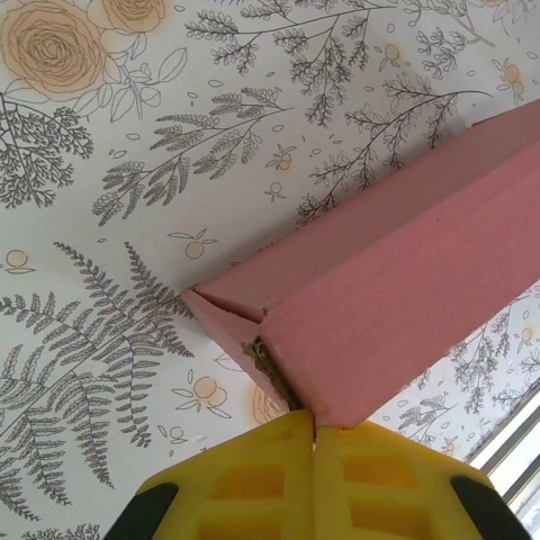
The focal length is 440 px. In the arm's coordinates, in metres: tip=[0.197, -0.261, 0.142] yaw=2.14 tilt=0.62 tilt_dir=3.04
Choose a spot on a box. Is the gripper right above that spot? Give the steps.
Box: at (448, 270)
Where the gripper would land: (204, 347)
Offset right in the image ≈ 0.030 m
Offset up in the image ≈ 0.033 m
Image right, in the arm's axes = (cos(yaw), sin(yaw)) = (cos(2.14), sin(2.14)) = (-0.539, 0.842)
Image up, in the arm's axes = (-sin(yaw), cos(yaw)) = (-0.842, -0.539)
Move = offset right × image right + offset up × image up = 0.030 × (-0.539, 0.842) + 0.033 × (-0.842, -0.539) = (-0.044, 0.007) m
Target = tip + move = (0.197, -0.261) + (-0.044, 0.007) = (0.153, -0.254) m
Length of the move = √((-0.044)² + 0.007²) = 0.045 m
Lined up (within 0.02 m)? 0.045 ≥ 0.02, so no
